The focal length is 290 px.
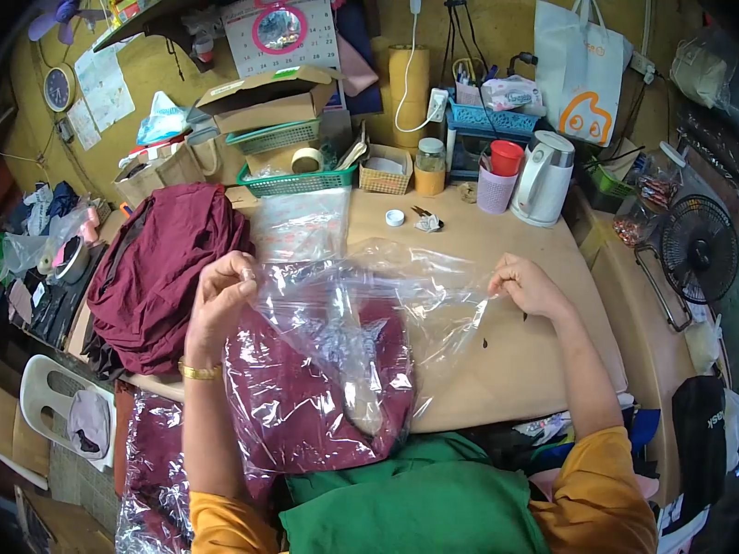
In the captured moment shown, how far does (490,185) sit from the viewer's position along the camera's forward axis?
23.30 inches

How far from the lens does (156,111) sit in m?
0.615

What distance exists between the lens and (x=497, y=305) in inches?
18.92

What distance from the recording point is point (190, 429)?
0.248 meters

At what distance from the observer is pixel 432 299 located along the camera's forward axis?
42.8cm

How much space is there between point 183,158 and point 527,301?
33.16 inches

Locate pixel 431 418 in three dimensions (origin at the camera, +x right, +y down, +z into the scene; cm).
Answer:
(9.7, 22.3, 40.1)

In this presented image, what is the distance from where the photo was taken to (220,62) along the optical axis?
1.829 feet

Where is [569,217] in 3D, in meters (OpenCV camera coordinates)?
(0.673, -0.205, 0.771)

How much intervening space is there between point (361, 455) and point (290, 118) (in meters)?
0.664

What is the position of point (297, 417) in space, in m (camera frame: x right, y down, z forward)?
(-0.110, 0.215, 0.387)

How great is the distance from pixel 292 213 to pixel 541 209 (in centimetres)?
60.9

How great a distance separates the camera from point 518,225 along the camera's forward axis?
2.013 ft

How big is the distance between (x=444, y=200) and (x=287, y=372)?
0.543 meters

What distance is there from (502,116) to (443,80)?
170mm

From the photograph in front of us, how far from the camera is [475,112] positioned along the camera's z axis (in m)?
0.571

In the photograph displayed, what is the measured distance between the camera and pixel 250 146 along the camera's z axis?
0.615 meters
